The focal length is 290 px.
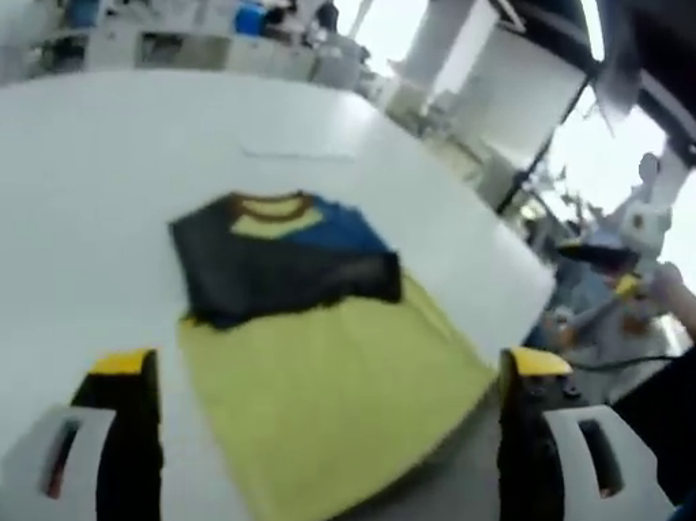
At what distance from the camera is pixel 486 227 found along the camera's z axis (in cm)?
76.3

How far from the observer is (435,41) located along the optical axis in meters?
3.41

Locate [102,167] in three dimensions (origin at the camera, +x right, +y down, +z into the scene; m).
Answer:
(-0.404, -0.143, 0.332)

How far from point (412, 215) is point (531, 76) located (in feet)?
15.45

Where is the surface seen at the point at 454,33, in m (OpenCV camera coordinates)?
(1.684, -3.305, 3.112)

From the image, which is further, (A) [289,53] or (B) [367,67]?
(B) [367,67]

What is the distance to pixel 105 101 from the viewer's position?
444mm

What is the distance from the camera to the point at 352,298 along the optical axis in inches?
15.46

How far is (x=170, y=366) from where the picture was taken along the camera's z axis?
232 mm

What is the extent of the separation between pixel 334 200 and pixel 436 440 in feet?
1.43

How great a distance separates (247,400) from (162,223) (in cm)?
25.6

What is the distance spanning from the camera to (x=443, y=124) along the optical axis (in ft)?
11.26

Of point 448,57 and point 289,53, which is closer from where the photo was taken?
point 289,53

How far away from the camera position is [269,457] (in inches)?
8.53

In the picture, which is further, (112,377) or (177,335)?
(177,335)

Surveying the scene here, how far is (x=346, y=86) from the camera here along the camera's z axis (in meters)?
2.18

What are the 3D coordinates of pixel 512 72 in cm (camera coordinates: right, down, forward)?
(277.6, -292.9, 340.4)

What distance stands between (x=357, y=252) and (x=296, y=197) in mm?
144

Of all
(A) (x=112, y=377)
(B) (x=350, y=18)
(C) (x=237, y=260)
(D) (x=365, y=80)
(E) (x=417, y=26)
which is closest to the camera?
(A) (x=112, y=377)

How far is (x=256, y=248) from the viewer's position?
14.83 inches

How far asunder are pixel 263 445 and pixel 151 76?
1.00m

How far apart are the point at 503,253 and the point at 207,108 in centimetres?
86.2

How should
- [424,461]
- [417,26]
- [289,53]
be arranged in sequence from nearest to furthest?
[424,461]
[289,53]
[417,26]
